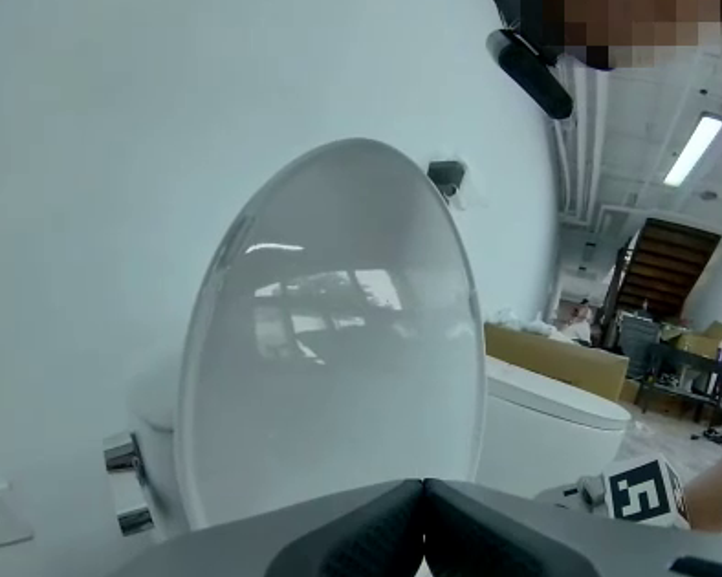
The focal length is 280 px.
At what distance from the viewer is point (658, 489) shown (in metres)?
0.130

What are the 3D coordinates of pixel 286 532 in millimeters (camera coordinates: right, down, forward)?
(-24, 63, 58)

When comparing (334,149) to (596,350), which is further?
(596,350)

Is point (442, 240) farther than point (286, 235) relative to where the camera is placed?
Yes

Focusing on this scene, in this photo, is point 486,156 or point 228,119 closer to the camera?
point 228,119

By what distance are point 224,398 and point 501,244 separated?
1.699 m

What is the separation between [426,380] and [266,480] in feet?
0.640

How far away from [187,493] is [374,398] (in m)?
0.164

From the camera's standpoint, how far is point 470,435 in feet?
1.080

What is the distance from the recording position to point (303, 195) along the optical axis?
7.51 inches

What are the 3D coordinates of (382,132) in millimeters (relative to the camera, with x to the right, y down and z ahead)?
(41, -401, 693)

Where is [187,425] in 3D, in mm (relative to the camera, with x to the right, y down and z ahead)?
(-87, 61, 118)

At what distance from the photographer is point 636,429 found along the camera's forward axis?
1.507 meters

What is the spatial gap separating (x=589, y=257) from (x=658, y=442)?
3.543 metres

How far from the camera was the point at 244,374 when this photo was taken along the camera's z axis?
0.150 meters

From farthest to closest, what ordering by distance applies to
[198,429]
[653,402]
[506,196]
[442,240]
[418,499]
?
[653,402], [506,196], [442,240], [198,429], [418,499]

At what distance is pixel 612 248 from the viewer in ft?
11.704

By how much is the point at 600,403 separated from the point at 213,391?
117.2cm

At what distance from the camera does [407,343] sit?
0.275 meters

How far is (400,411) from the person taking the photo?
10.15 inches

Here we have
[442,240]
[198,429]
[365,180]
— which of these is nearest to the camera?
[198,429]

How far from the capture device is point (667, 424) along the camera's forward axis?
1.633m

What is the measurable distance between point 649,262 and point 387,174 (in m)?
5.490
